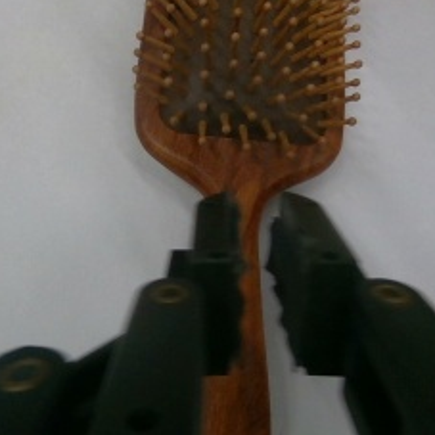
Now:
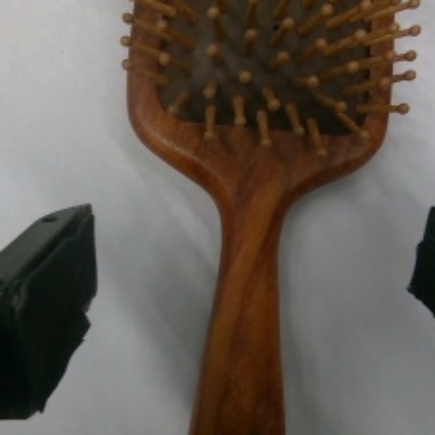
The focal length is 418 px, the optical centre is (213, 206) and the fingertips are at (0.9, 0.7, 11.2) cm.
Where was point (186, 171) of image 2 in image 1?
[182, 173]
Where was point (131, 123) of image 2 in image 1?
[137, 135]
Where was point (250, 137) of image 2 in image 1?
[233, 145]
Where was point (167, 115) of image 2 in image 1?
[167, 128]
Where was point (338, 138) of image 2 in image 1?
[304, 147]
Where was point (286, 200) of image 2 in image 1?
[264, 196]
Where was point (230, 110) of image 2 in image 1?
[218, 122]
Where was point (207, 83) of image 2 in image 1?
[200, 101]
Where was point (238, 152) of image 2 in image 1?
[224, 157]
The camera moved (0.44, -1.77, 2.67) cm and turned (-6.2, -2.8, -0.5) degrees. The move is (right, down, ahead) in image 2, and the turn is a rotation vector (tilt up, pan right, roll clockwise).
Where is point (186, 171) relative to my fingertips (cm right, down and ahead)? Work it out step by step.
Same point in image 1: (182, 173)
Lens distortion: small
Without the rotation = (182, 173) rotated by (6.2, 2.8, 0.5) degrees = (203, 127)
Disparity in y = 127 - 171 = -44 px
Pixels from centre = 127 - 206 = -79 px
Depth = (focal length · move down - pixels from centre · move ahead) / disparity = (418 · (-1.77) - (-79) · 2.67) / (-44) = (-739.86 - (-210.93)) / (-44) = -528.93 / (-44) = 12.0 cm
Right of the camera = (x - centre x) · depth / focal length = (186 - 213) · 12.0 / 418 = -0.8 cm
Down from the camera = (y - centre y) · depth / focal length = (171 - 206) · 12.0 / 418 = -1.0 cm
From the fingertips = (right, down, depth) - fingertips = (-0.8, -1.0, 12.0) - (0.9, 0.7, 11.2) = (-1.7, -1.7, 0.8) cm
Would closing now pinch that exact spot? maybe
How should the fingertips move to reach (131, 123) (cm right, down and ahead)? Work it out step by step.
Same point in image 1: (137, 135)
Lens distortion: small
Without the rotation = (137, 135) rotated by (6.2, 2.8, 0.5) degrees = (157, 88)
Disparity in y = 88 - 123 = -35 px
Pixels from centre = 88 - 206 = -118 px
Depth = (focal length · move down - pixels from centre · move ahead) / disparity = (418 · (-1.77) - (-118) · 2.67) / (-35) = (-739.86 - (-315.06)) / (-35) = -424.8 / (-35) = 12.1 cm
Right of the camera = (x - centre x) · depth / focal length = (131 - 213) · 12.1 / 418 = -2.4 cm
Down from the camera = (y - centre y) · depth / focal length = (123 - 206) · 12.1 / 418 = -2.4 cm
From the fingertips = (right, down, depth) - fingertips = (-2.4, -2.4, 12.1) - (0.9, 0.7, 11.2) = (-3.3, -3.1, 0.9) cm
Would closing now pinch that exact spot? no
